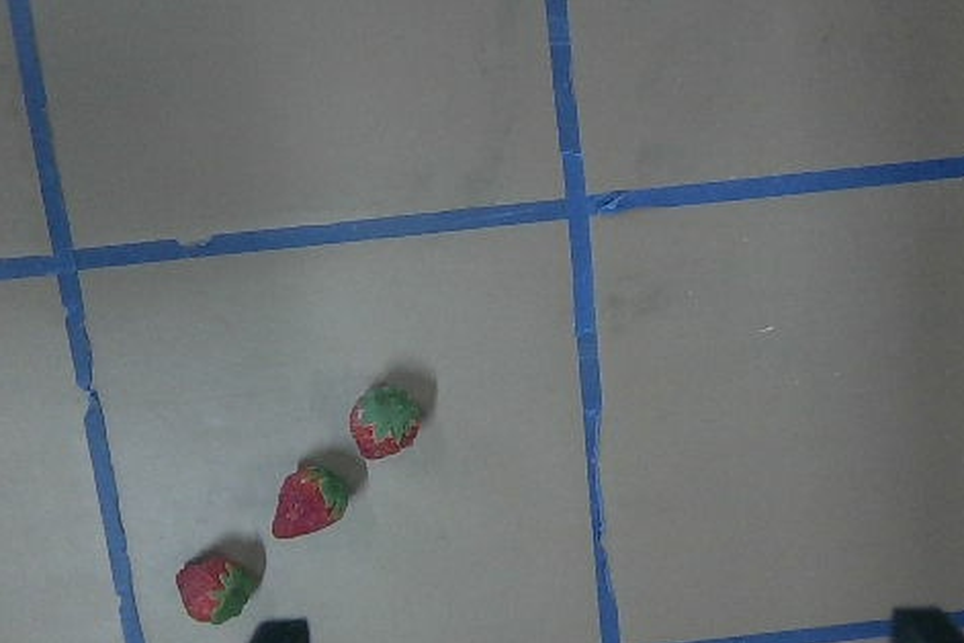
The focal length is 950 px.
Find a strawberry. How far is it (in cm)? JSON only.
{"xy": [385, 414], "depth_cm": 44.9}
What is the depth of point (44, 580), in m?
0.47
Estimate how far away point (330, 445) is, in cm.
47.0
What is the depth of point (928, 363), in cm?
47.2
